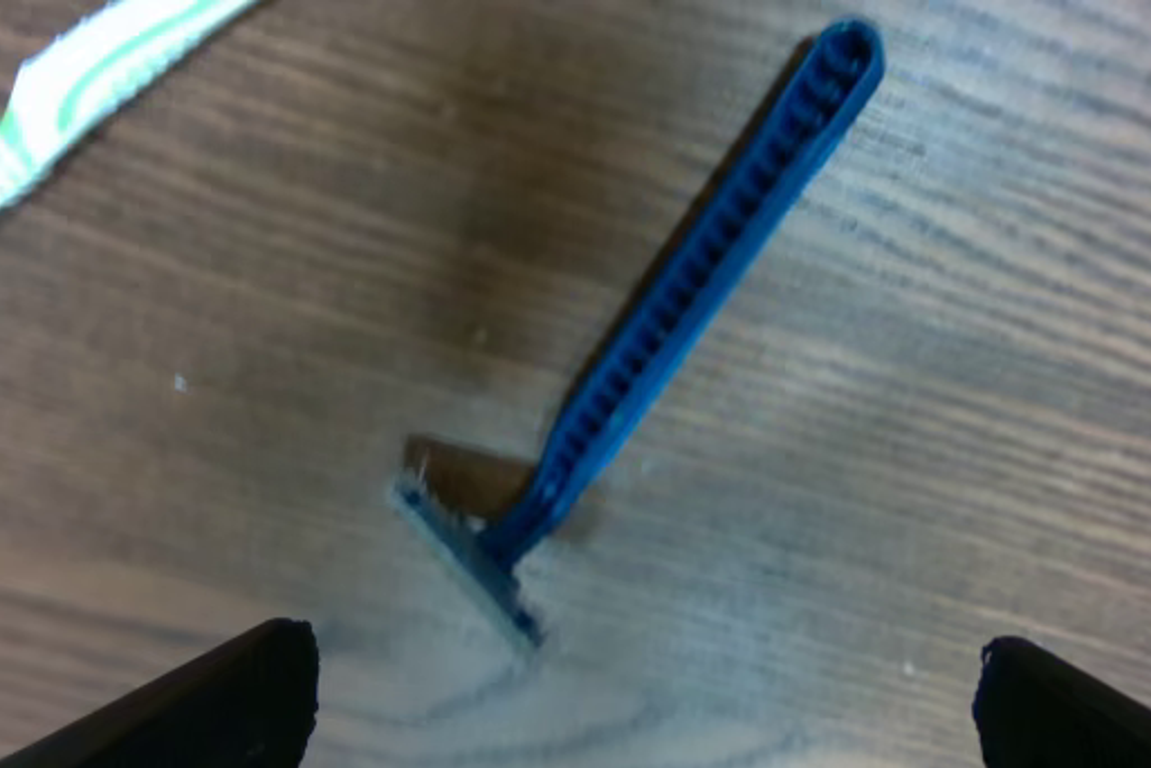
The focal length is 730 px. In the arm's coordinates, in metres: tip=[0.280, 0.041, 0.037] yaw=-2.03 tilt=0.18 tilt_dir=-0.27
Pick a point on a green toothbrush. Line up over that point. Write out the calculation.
Green toothbrush: at (106, 59)
Where the gripper would land: (647, 516)
Error right in the image ~ -0.087 m
Error up in the image ~ 0.080 m
Image right, in the arm's axes = (cos(yaw), sin(yaw)) = (cos(-2.03), sin(-2.03)) = (-0.443, -0.896)
Image up, in the arm's axes = (-sin(yaw), cos(yaw)) = (0.896, -0.443)
Move = error right * image right + error up * image up = -0.087 * (-0.443, -0.896) + 0.080 * (0.896, -0.443) = (0.110, 0.043) m
New position = tip + move = (0.280, 0.041) + (0.110, 0.043) = (0.390, 0.084) m
Length of the move = sqrt(0.110**2 + 0.043**2) = 0.118 m
Lined up to begin with (within 0.02 m)? 0.118 >= 0.02, so no
